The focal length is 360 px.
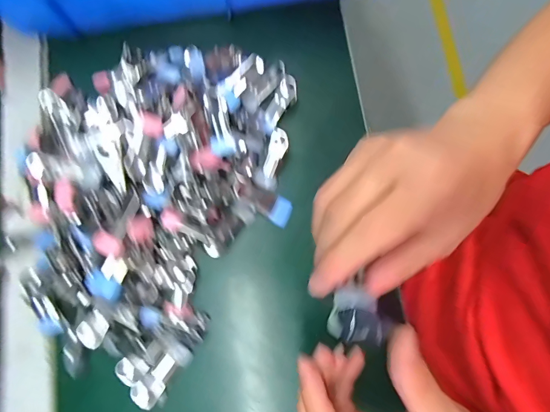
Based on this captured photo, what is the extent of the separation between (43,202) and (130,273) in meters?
0.101

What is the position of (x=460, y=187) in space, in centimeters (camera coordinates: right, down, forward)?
(9.1, -0.9, 17.5)

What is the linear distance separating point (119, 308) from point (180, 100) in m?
0.186

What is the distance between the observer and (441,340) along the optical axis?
1.282ft

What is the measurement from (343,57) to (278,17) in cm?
8.2

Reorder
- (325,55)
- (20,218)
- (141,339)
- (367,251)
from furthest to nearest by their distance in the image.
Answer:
(325,55) → (20,218) → (141,339) → (367,251)

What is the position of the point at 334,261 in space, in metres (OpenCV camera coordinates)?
(0.032, 0.029, 0.192)

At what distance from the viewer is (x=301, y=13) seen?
15.13 inches

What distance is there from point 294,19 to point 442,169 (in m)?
0.286

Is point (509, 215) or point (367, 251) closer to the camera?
point (367, 251)

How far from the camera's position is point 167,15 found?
0.352 metres

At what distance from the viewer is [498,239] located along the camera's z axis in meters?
0.339

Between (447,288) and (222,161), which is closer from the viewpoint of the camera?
(222,161)

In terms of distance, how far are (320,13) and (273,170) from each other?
184mm

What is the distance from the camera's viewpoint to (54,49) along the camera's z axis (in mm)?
359

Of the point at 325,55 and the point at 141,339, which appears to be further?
the point at 325,55

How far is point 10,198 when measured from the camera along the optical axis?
33.3cm

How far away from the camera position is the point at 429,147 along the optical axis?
0.591 ft

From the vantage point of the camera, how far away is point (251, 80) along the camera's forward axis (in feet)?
1.107

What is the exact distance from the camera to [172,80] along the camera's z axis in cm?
32.8

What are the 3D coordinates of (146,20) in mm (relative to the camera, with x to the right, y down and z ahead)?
(-124, -180, 353)

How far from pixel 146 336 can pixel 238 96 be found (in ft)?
0.732

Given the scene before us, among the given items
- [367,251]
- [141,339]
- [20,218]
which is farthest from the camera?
[20,218]
